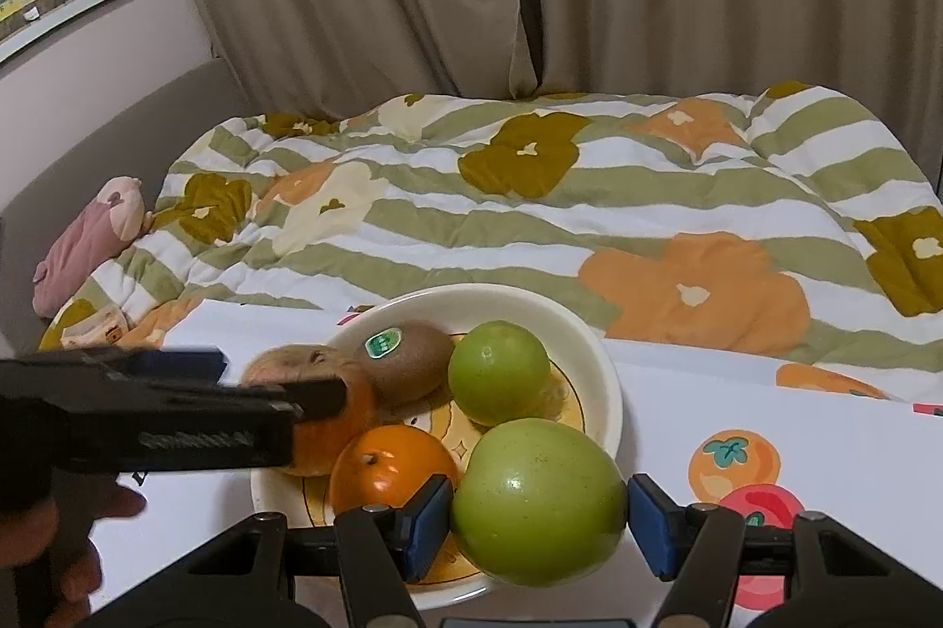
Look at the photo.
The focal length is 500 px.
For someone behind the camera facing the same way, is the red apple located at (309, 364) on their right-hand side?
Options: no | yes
no
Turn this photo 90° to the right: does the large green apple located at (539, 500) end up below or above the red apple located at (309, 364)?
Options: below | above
below
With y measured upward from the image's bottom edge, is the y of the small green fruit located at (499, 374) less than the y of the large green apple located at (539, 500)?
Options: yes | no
no
